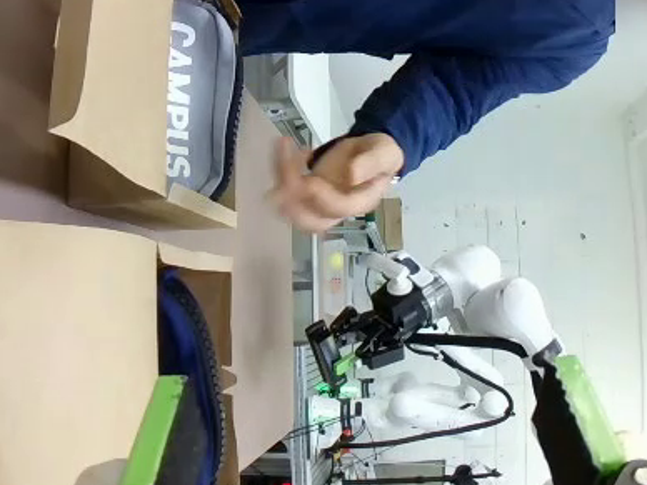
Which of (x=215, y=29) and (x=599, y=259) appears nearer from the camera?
(x=215, y=29)

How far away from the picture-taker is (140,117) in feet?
1.251

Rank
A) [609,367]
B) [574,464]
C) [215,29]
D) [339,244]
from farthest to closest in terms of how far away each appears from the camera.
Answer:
[609,367]
[339,244]
[215,29]
[574,464]

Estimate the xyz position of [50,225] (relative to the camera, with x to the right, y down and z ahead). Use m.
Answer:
(-0.143, -0.008, 0.296)

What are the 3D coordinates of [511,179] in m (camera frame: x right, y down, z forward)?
(1.208, -0.405, 3.754)

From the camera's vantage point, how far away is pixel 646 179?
3.394 meters

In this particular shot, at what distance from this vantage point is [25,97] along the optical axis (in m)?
0.388

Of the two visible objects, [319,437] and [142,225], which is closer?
[142,225]

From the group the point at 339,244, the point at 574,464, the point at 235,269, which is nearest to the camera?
the point at 574,464

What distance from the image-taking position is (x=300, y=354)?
2128 millimetres

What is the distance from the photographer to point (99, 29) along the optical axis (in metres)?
0.283

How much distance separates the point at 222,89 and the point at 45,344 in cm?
32.0

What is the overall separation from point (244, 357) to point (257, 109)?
0.418 metres

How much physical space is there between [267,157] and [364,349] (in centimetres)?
38.9

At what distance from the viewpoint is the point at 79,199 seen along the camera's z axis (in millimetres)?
440

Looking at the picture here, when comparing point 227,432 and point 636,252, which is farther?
point 636,252

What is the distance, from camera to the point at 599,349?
3.446 m

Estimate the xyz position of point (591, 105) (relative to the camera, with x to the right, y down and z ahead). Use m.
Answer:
(1.787, -0.908, 3.700)

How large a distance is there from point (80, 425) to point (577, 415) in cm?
27.3

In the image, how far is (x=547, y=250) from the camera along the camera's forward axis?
3.636 metres

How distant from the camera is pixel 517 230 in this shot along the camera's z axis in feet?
12.124

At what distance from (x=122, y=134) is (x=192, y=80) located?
15.4cm

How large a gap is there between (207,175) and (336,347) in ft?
1.646
